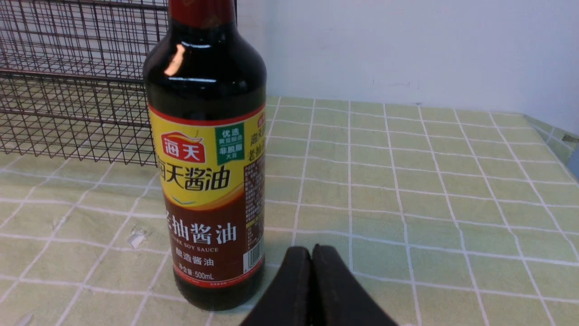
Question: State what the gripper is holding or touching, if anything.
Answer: Nothing that can be seen.

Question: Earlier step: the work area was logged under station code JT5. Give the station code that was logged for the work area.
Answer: JT5

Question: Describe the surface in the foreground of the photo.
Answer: It is a pale, flat surface marked with a grid of thin lines.

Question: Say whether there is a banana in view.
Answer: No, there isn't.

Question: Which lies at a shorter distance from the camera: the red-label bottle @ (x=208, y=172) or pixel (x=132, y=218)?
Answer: The red-label bottle @ (x=208, y=172) is closest.

